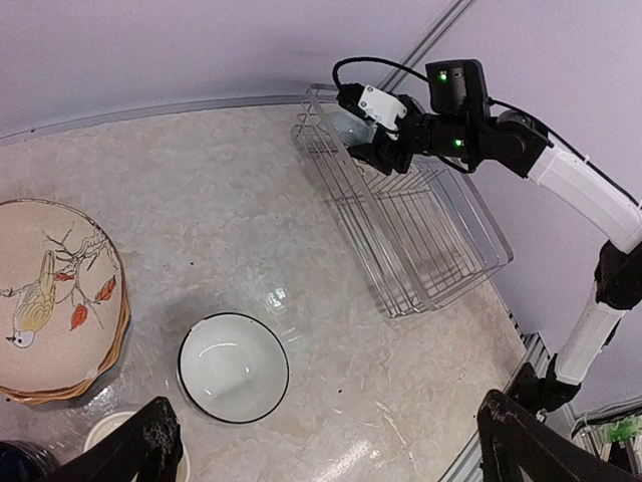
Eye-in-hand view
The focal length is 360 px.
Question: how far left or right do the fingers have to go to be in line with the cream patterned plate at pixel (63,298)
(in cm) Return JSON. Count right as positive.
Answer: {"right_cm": -24.9}

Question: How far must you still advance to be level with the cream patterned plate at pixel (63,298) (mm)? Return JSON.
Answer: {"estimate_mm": 163}

